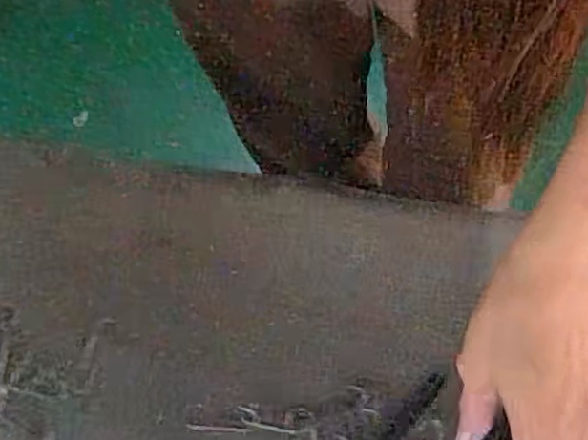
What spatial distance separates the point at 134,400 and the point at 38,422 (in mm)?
55

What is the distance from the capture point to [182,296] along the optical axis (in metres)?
0.441

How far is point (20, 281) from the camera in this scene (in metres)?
0.444

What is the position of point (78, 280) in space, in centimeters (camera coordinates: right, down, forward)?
(-12.6, 3.7, 44.0)

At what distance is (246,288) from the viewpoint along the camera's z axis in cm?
44.2

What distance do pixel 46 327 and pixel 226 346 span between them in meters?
0.106

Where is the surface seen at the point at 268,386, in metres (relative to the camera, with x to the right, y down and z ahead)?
(-0.014, 0.099, 0.424)

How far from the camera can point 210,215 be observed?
448mm

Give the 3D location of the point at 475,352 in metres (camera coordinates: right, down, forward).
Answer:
(0.087, 0.064, 0.332)

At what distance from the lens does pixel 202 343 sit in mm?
435

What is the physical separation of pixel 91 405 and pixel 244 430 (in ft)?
0.297

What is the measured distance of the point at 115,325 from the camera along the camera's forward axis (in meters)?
0.436

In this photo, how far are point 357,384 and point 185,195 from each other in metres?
0.155

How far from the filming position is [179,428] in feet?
1.374

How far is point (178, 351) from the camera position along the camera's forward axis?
43.3 cm

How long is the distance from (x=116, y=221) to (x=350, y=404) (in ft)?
0.578

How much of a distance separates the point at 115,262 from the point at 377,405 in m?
0.177

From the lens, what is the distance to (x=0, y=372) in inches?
17.20
